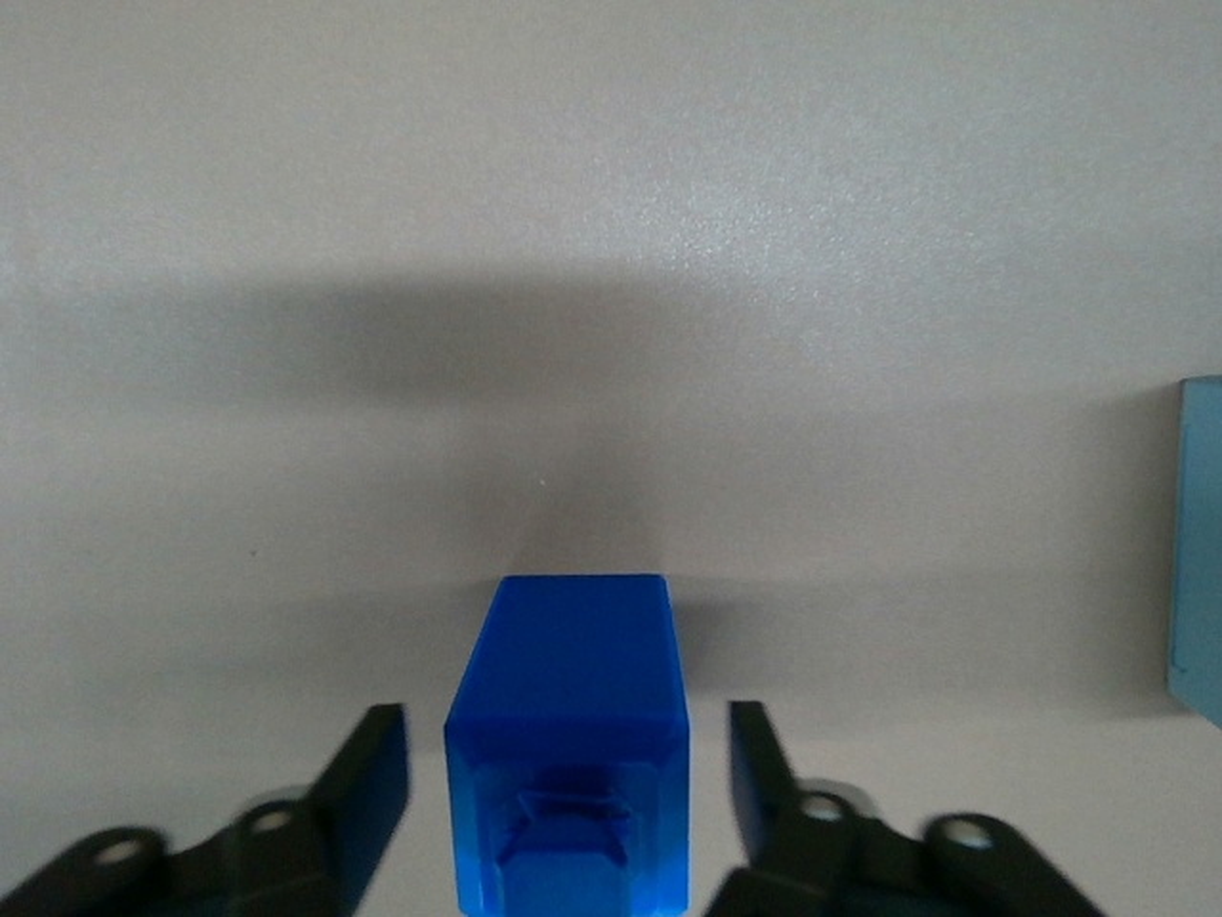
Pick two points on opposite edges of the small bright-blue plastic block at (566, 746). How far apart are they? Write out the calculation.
Physical span ≈ 4.5 cm
Opposite edges: (447, 746), (688, 746)
Apparent span = 688 - 447 = 241 px
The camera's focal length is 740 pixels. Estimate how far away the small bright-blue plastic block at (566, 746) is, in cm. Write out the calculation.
Distance = focal length * physical span / apparent span = 740 * 4.5 / 241 = 13.8 cm
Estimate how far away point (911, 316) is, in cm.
18.7
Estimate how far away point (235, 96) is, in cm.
17.4
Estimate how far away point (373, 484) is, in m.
0.196
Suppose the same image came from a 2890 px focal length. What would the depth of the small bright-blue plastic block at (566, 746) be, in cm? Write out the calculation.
Distance = focal length * physical span / apparent span = 2890 * 4.5 / 241 = 54.0 cm
